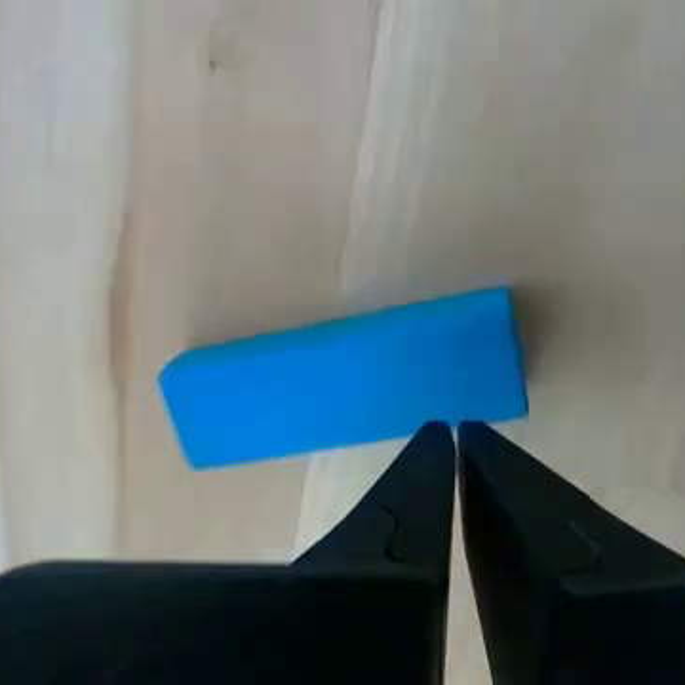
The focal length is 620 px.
the blue block at column 335, row 383 measured width ... 25 millimetres
the blue block at column 335, row 383 longest visible dimension ... 73 millimetres
